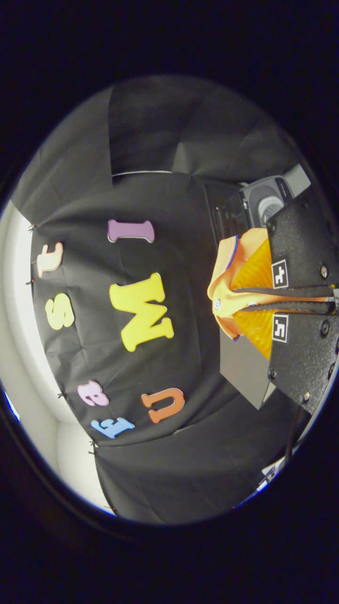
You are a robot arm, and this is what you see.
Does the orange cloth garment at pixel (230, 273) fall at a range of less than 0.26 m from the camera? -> yes
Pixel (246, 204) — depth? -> 0.444 m
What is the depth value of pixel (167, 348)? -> 0.825 m
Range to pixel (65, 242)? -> 0.596 m
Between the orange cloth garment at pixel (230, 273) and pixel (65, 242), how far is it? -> 0.917 m
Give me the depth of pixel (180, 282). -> 0.828 m
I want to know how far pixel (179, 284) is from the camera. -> 0.828 m
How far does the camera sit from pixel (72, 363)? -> 0.659 m
